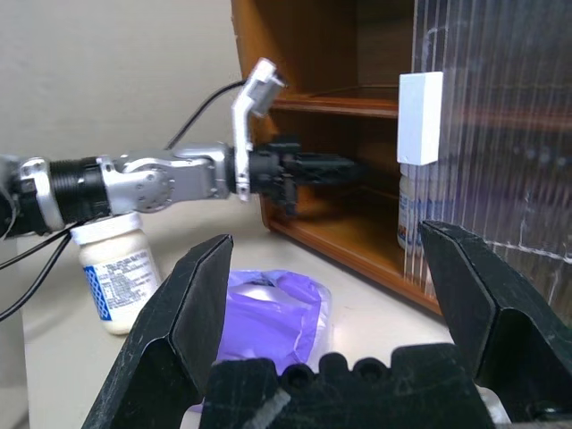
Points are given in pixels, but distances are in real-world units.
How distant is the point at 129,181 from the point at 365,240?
0.232 meters

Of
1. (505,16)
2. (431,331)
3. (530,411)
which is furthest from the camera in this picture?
(431,331)

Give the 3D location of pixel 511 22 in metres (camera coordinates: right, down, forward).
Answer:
(0.125, -0.105, 0.190)

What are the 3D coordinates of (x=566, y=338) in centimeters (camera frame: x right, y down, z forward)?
(5.0, 2.1, 6.1)

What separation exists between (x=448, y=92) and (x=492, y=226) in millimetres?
90

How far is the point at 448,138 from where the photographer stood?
0.757ft

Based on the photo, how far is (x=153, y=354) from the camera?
0.066 metres

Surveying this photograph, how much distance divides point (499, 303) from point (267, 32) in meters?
0.371

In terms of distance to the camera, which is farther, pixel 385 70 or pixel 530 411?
pixel 385 70

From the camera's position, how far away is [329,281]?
0.336 m

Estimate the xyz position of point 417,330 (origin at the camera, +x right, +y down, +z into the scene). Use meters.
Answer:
(0.104, 0.088, 0.268)

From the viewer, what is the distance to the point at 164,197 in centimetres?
30.9

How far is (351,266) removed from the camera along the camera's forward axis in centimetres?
33.0

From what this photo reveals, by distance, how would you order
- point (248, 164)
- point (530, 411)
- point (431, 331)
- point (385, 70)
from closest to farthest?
1. point (530, 411)
2. point (431, 331)
3. point (248, 164)
4. point (385, 70)

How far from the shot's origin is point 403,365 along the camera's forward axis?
0.197 feet

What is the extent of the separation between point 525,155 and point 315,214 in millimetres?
257

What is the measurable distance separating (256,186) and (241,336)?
169mm

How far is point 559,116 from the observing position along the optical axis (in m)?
0.183

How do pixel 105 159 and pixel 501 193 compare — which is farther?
pixel 105 159

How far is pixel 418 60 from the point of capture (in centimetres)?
22.2

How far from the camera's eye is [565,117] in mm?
182

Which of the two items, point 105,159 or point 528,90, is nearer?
point 528,90

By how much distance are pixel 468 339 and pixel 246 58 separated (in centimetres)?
35.1
